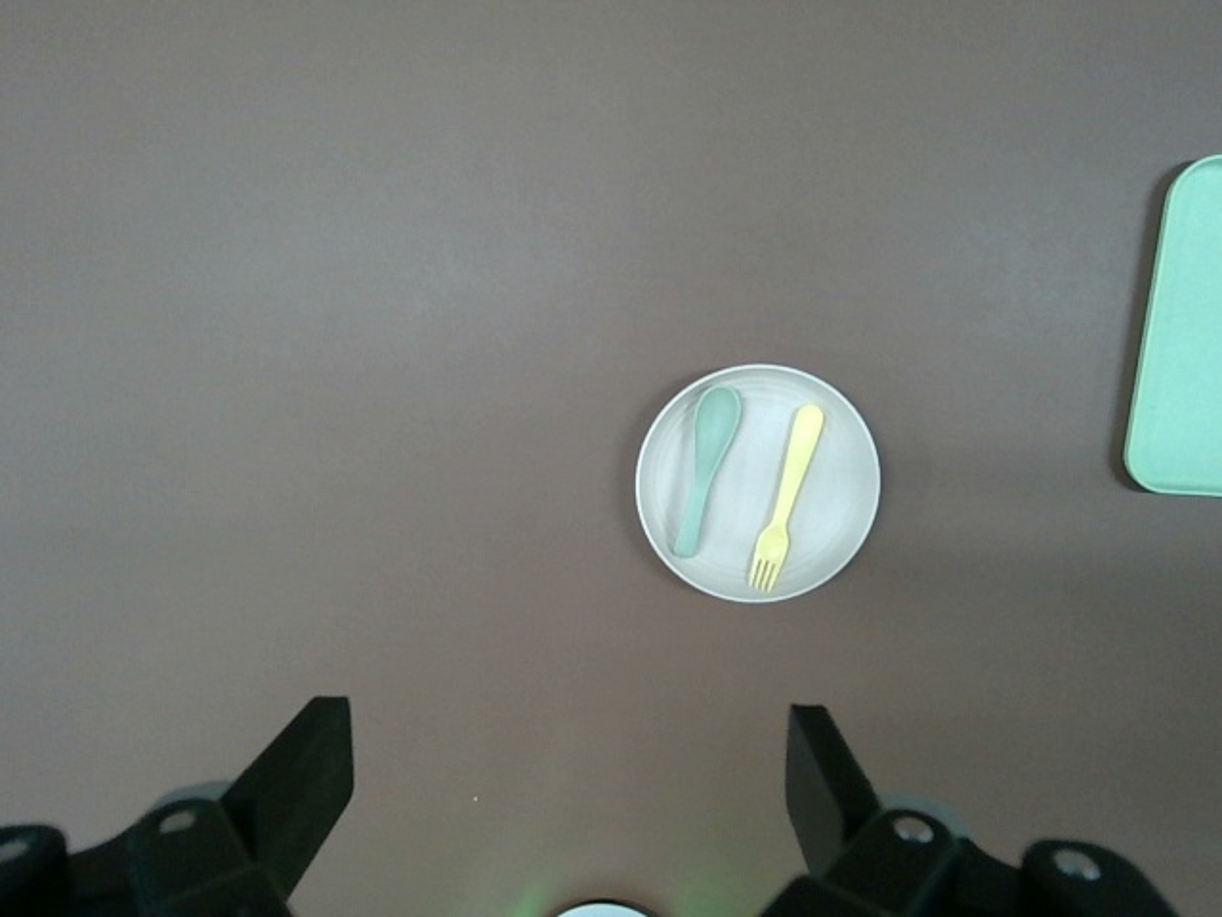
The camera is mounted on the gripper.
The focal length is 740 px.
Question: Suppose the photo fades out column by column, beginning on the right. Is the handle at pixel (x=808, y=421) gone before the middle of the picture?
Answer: yes

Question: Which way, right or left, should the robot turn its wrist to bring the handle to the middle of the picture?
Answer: right

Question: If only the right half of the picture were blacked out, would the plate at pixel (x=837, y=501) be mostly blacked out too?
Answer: yes

